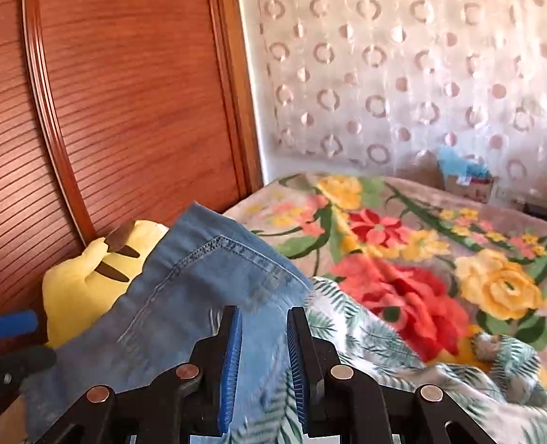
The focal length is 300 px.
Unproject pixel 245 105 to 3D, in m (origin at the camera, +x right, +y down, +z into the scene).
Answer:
(-0.106, -0.454, 1.106)

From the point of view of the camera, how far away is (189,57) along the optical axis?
0.824m

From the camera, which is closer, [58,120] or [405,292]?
[58,120]

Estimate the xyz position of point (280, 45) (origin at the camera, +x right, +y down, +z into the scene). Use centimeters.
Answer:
(5.5, -113.7, 169.8)

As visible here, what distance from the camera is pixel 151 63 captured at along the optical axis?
27.76 inches

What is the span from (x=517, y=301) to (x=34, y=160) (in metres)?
1.214

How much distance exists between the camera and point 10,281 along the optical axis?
44.8 cm

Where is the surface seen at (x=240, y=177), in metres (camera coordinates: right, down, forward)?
(-0.127, -0.173, 1.168)

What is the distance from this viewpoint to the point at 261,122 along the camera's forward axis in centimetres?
206.4

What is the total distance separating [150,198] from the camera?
79.9 centimetres

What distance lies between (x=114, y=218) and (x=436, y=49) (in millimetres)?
1694

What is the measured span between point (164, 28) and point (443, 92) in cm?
142.3

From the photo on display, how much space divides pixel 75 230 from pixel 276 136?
5.459ft

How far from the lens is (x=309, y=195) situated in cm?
110.6

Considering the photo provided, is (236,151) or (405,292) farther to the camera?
(236,151)

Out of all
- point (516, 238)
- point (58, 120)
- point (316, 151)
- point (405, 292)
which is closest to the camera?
point (58, 120)

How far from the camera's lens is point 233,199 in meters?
1.153

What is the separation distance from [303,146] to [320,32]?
778 mm

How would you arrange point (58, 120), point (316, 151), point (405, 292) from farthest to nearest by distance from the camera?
point (316, 151) > point (405, 292) > point (58, 120)

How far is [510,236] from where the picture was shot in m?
0.838

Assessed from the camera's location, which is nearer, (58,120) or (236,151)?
(58,120)

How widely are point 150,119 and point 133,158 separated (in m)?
0.122

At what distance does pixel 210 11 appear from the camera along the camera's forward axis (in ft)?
2.763
